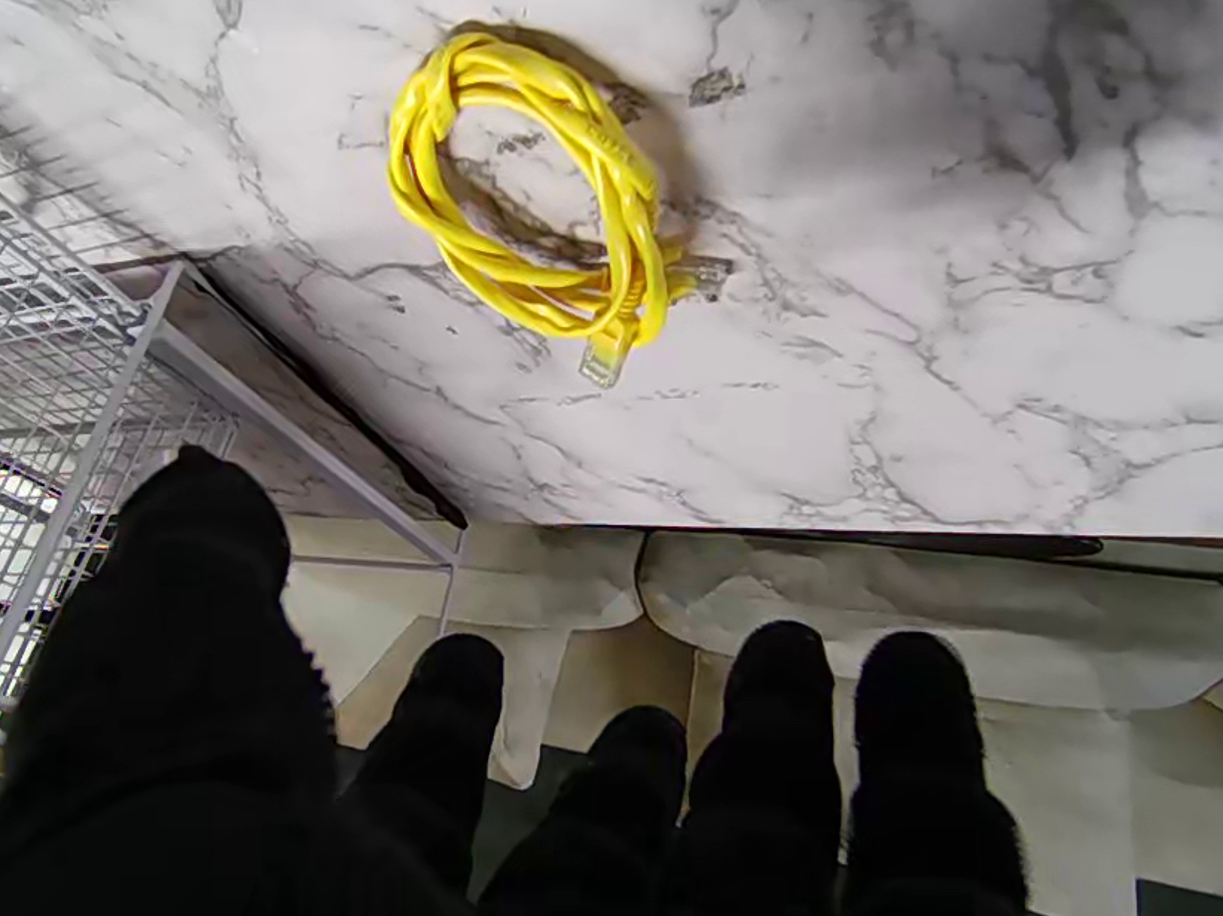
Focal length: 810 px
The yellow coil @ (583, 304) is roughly 92 mm across.
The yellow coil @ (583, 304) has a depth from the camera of 257 mm.
